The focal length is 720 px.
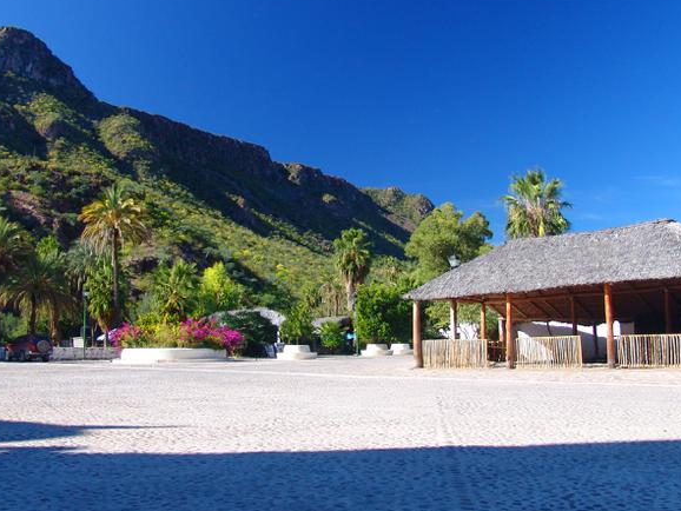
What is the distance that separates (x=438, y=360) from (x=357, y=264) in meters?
35.1

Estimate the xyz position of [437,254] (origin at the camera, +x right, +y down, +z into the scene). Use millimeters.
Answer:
(8531, -69, 63587)

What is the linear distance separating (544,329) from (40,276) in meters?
33.5

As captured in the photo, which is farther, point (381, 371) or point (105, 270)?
point (105, 270)

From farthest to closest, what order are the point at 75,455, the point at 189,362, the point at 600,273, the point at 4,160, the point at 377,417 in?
the point at 4,160 > the point at 189,362 > the point at 600,273 > the point at 377,417 > the point at 75,455

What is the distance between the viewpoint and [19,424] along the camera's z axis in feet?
31.3

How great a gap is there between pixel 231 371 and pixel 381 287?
2852cm

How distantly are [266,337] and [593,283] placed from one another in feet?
95.6

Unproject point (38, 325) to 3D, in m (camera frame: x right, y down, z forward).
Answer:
(-26.19, 6.06, 62.42)

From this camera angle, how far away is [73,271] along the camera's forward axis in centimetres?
5731

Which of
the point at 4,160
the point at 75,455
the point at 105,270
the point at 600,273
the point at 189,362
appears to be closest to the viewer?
the point at 75,455

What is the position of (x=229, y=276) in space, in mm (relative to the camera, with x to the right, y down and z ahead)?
(-11621, 2136, 75247)

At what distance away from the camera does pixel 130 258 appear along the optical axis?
77.2 meters

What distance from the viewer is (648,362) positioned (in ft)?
78.0

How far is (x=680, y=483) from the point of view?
576cm

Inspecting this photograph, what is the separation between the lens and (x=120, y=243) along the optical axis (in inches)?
1972

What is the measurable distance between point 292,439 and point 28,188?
248 feet

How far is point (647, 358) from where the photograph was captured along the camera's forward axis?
23783 millimetres

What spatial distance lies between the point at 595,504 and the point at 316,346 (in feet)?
175

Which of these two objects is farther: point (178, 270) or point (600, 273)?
point (178, 270)

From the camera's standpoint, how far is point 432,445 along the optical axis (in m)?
7.79

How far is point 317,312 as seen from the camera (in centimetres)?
7833

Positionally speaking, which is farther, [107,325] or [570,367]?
[107,325]
